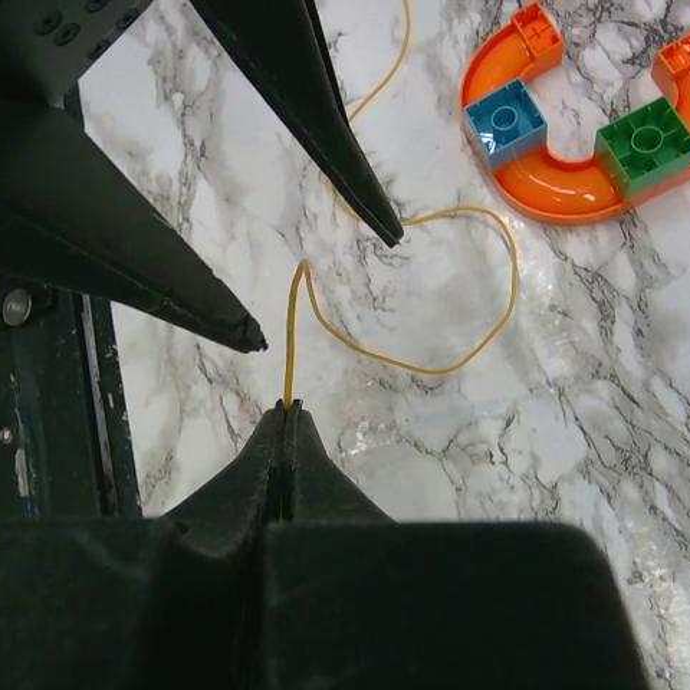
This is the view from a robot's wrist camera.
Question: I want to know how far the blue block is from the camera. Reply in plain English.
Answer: From where the picture was taken, the blue block is about 29.6 centimetres away.

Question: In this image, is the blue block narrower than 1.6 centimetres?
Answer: Nope.

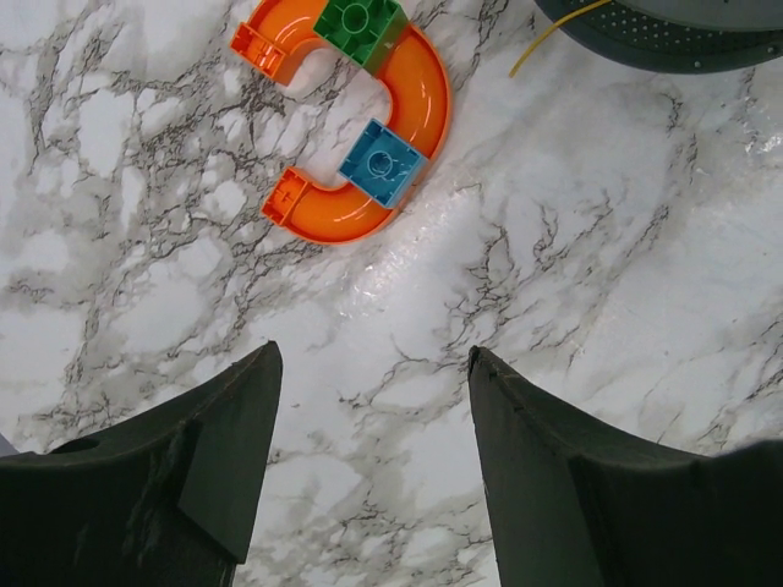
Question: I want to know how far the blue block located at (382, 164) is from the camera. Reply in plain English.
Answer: From where the picture was taken, the blue block located at (382, 164) is about 24.6 centimetres away.

